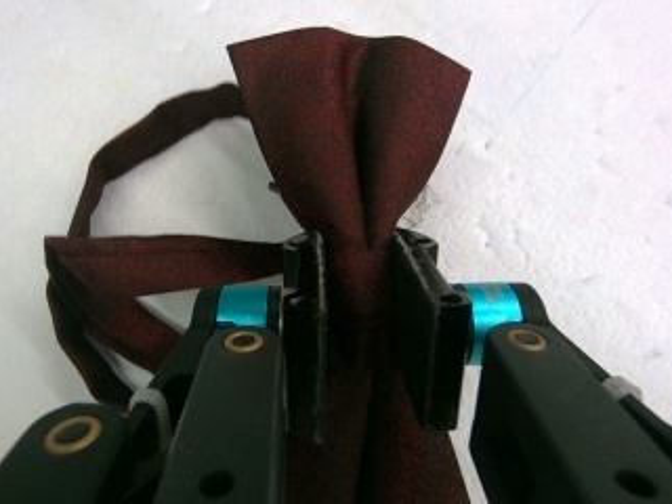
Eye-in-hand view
depth of the spot at pixel x=143, y=171
=> 0.138 m.
Of the two, the spot at pixel x=364, y=101 and the spot at pixel x=267, y=187, which one is farther back?
=> The spot at pixel x=267, y=187.
Are the camera and the spot at pixel x=103, y=225 separated by more than 0.2 m?
=> No.
Distance of the spot at pixel x=437, y=423 from the lens?
=> 0.083 m.
Tell me the distance from the camera to the spot at pixel x=108, y=175.
=> 0.136 m.
Give me the depth of the spot at pixel x=454, y=402.
=> 0.082 m.
Distance, the spot at pixel x=364, y=101 to the spot at pixel x=103, y=225?
=> 0.083 m.
